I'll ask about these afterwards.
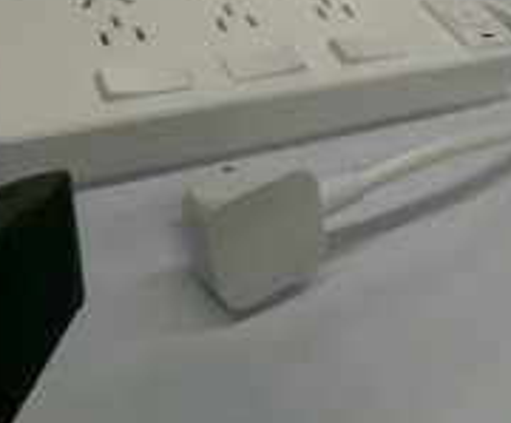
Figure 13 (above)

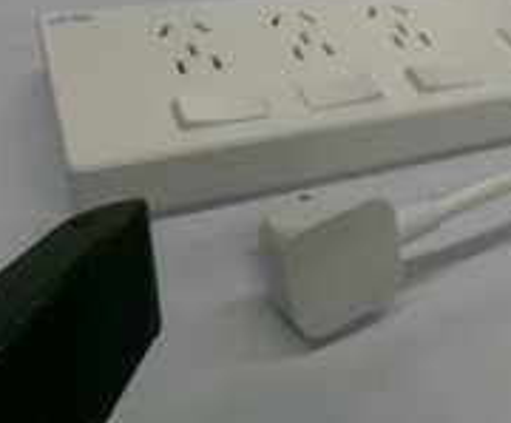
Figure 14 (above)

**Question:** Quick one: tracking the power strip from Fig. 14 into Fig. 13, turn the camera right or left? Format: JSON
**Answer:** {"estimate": "left"}

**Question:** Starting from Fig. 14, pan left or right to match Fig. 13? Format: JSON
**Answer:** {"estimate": "right"}

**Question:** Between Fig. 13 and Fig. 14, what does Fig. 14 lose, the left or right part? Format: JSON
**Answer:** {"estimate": "right"}

